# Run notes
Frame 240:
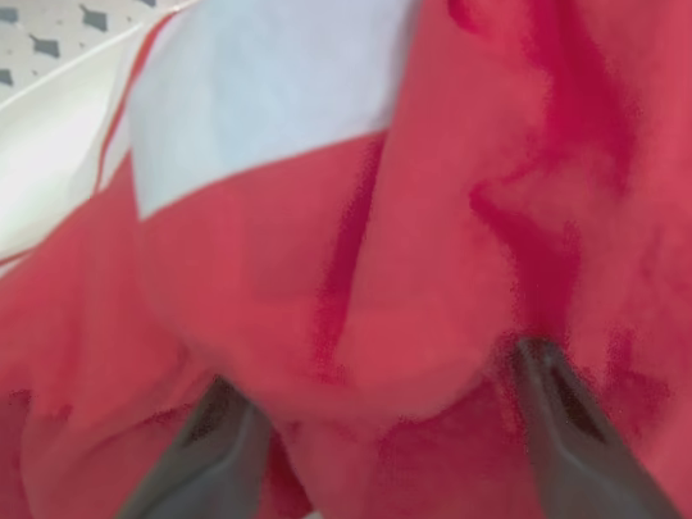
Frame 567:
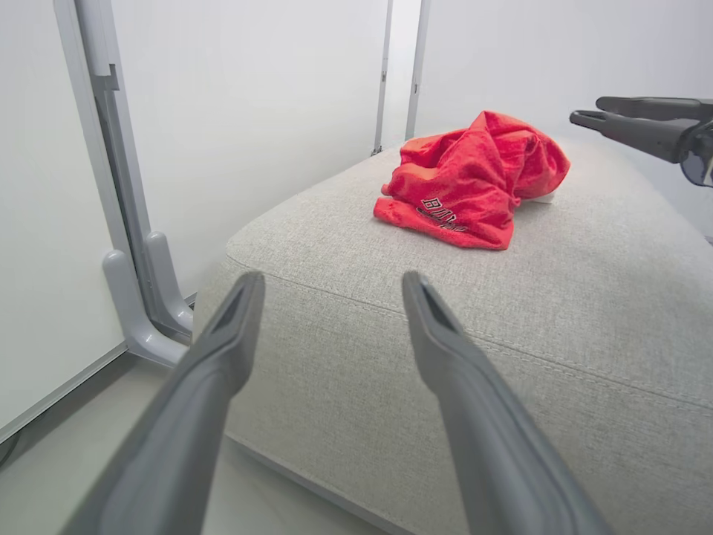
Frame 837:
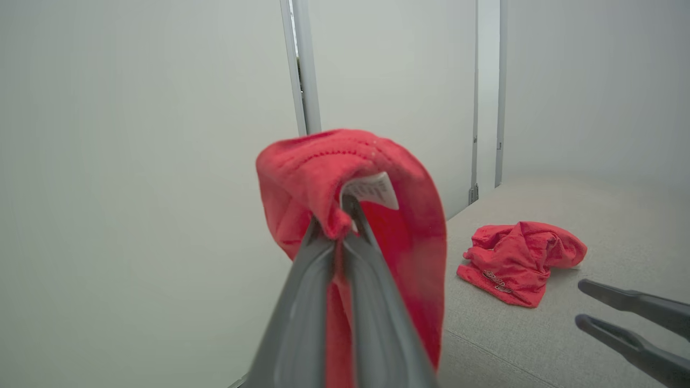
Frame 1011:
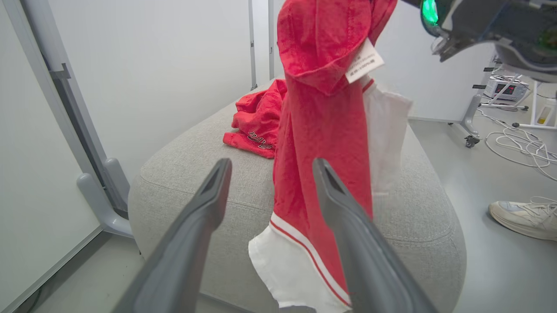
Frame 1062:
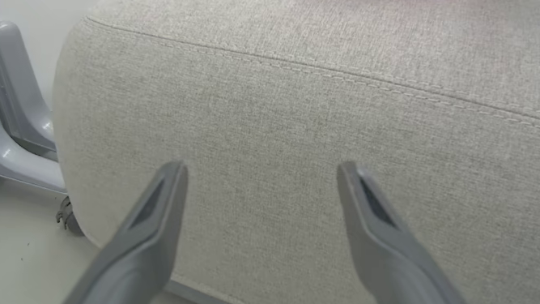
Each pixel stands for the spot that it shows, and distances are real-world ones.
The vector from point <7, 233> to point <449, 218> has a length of 566 mm.
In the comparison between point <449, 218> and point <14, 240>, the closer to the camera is point <449, 218>.
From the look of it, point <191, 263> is 337 mm from the camera.
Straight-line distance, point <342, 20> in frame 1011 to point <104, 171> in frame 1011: 704 mm.
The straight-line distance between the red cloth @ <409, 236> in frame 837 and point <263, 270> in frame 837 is 641 mm.
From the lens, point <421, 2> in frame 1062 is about 266 mm away.
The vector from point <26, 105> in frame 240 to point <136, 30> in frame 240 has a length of 33 mm.
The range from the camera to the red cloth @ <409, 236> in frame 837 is 108 mm.
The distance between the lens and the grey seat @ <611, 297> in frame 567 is 284 mm.
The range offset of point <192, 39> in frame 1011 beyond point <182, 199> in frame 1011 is 515 mm.
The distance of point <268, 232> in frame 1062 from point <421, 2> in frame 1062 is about 190 mm.
